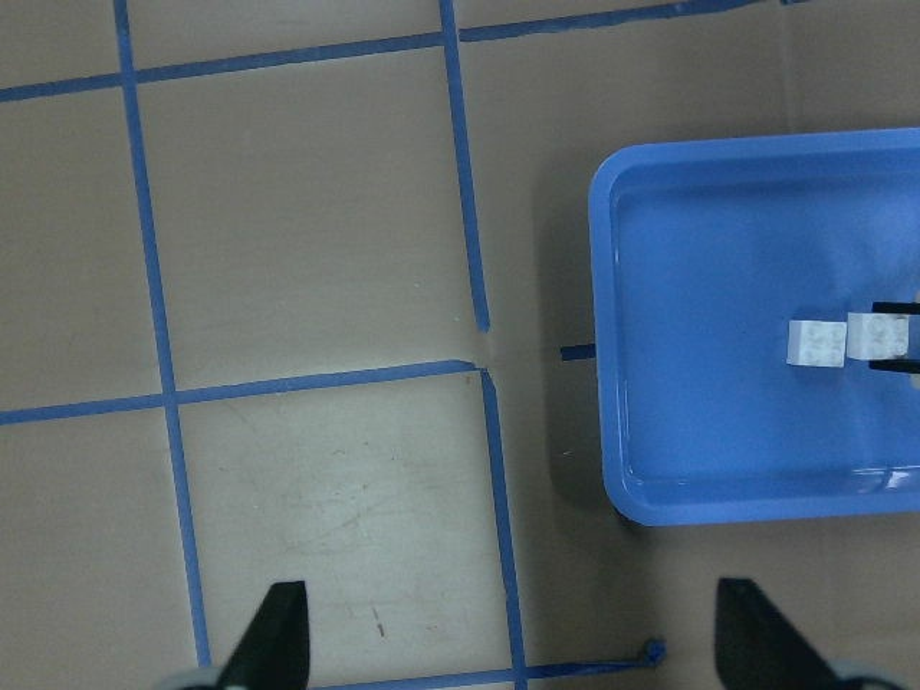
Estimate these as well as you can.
Q1. Give the sideways, vertical and forward/back distances from the fingertips to the block located at 815,341. (in centimeters)
A1. right 23.7, up 2.9, forward 31.4

